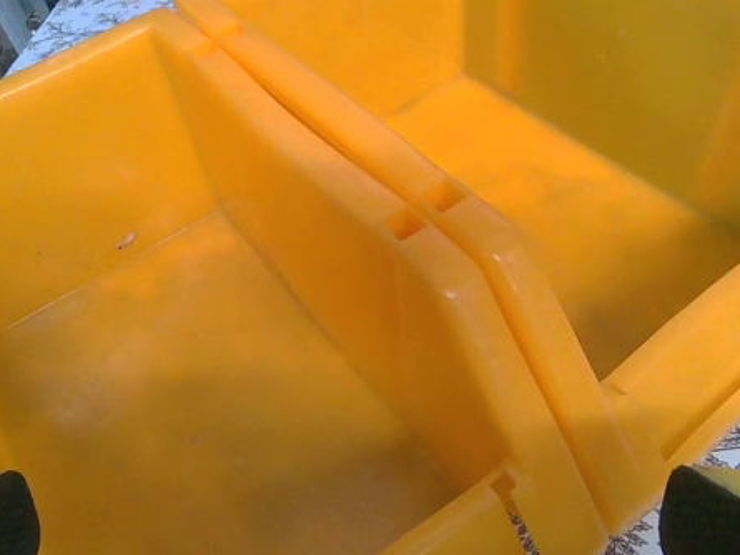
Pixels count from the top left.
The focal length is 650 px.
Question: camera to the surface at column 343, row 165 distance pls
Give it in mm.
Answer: 139 mm

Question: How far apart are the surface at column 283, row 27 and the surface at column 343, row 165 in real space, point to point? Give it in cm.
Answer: 9.8 cm

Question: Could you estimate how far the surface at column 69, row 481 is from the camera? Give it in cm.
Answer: 18.1 cm

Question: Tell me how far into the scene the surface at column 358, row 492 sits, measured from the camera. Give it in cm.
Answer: 17.1 cm

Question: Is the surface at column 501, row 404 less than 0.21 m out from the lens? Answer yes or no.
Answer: Yes

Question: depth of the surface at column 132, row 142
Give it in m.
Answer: 0.206 m

